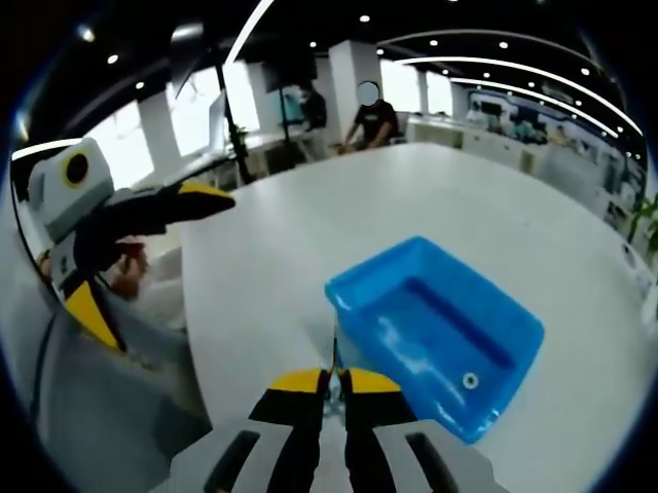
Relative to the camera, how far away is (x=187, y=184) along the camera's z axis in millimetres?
134

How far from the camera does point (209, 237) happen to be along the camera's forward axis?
39.6 centimetres

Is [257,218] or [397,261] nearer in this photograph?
[397,261]

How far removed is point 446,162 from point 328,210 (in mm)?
542

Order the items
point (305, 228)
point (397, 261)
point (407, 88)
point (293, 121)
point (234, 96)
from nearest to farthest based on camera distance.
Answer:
point (397, 261), point (305, 228), point (293, 121), point (234, 96), point (407, 88)

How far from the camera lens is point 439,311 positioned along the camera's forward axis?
0.203 meters

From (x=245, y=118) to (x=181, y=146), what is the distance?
122.3cm

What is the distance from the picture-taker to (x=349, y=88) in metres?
2.809

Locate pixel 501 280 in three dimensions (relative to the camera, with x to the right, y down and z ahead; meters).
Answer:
(0.221, 0.025, 0.221)

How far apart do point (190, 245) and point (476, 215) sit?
579 millimetres

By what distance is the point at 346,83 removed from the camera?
277.0cm

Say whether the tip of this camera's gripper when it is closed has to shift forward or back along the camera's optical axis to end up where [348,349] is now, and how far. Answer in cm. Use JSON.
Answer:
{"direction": "forward", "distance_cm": 6.5}

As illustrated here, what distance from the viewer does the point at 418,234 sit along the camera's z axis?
0.318m

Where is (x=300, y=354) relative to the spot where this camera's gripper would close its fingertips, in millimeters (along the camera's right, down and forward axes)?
(-33, 26, 66)

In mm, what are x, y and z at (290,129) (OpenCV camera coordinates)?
(-417, -1334, 1878)

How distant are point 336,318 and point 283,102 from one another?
5.980 feet

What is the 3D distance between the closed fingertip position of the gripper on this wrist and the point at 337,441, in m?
0.076

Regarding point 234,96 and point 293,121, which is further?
point 234,96

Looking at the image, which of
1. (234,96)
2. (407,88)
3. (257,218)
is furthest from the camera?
(407,88)

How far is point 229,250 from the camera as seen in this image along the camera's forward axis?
0.347m

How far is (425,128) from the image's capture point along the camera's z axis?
2.472m

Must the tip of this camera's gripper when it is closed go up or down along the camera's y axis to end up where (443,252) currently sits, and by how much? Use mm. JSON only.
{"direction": "up", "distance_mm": 72}

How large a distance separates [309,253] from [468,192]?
412 mm

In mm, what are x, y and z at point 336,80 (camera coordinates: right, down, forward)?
(86, -3209, 2855)

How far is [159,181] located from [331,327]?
4.282m

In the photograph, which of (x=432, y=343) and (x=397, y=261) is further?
(x=397, y=261)

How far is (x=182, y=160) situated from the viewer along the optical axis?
2.826 m
